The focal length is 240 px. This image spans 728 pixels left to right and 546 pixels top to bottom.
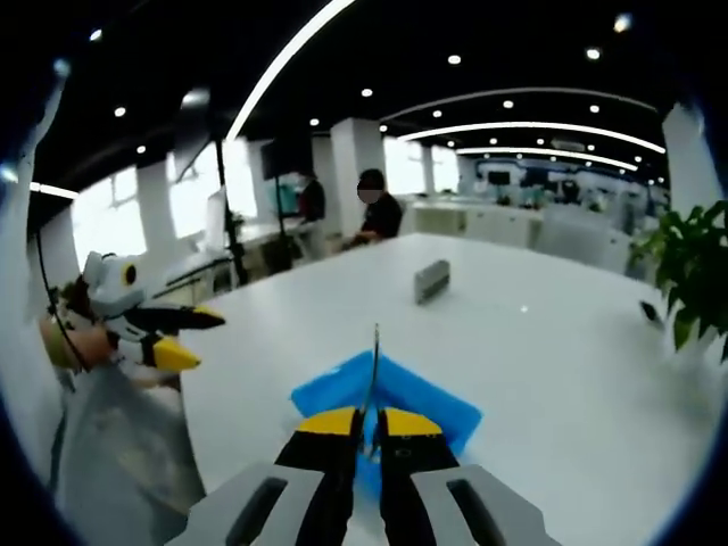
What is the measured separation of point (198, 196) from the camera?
2.990 m

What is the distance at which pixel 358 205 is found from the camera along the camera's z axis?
3.861m

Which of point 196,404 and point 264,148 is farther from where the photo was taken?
point 264,148

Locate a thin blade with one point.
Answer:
[374,369]

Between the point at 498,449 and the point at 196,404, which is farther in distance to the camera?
the point at 196,404

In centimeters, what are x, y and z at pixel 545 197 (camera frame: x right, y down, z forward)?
(360.3, -189.4, 361.4)

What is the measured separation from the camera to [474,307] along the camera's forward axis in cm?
48.0

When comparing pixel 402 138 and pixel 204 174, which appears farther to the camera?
pixel 402 138

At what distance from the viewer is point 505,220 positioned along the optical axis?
2135mm

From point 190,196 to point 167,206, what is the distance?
0.436m

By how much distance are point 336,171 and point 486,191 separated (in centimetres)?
335.2

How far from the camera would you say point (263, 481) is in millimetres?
45

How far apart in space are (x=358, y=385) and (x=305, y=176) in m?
2.499

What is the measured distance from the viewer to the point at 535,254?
78.8 cm

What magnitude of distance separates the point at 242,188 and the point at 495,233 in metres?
3.900

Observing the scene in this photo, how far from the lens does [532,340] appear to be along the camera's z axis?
1.133 feet

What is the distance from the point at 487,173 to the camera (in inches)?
178.22

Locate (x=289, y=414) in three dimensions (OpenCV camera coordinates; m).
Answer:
(-0.101, 0.161, 0.273)
